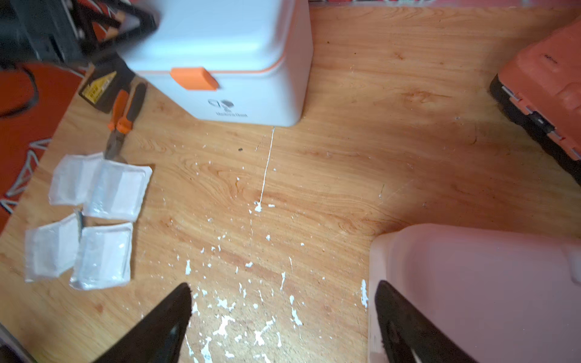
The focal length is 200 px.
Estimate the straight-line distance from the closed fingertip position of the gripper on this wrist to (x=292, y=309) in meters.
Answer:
0.201

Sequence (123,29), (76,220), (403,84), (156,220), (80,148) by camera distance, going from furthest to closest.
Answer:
(80,148) → (76,220) → (156,220) → (403,84) → (123,29)

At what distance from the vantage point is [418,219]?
0.829 feet

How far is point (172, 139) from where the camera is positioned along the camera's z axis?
0.391 m

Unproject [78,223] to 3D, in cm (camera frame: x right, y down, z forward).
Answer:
(-39.1, 8.2, 38.5)

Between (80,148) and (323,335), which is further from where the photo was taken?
(80,148)

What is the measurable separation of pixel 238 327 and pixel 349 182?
23.9 centimetres

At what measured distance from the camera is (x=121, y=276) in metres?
0.338

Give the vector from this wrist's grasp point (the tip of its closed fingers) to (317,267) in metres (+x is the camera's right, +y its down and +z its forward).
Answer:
(0.043, 0.060, 0.173)

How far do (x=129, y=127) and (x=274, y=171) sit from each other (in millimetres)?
333

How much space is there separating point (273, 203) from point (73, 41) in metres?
0.260

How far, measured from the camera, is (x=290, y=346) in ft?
0.833

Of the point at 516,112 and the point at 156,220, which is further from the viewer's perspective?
the point at 156,220

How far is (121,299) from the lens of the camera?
0.332 metres

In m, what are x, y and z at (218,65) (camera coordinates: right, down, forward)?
(-0.068, -0.108, 0.210)

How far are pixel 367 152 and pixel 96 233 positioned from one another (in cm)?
48.3

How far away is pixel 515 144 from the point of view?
0.811 feet

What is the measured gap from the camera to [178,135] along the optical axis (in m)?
0.389

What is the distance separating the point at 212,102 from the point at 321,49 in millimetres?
209

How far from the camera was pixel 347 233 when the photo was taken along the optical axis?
27.0cm

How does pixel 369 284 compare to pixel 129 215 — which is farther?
pixel 129 215

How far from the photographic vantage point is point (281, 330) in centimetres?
26.1

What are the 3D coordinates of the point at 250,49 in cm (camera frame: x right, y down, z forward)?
(-3.2, -11.3, 19.2)

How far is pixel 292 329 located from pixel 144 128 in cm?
43.6

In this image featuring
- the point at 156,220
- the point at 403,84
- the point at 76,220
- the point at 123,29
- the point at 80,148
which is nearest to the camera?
the point at 123,29

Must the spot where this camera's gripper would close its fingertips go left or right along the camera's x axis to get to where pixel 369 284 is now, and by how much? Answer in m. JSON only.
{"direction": "right", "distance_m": 0.099}

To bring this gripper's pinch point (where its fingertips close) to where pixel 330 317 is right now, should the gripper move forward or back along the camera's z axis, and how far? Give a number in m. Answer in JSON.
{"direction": "forward", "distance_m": 0.155}
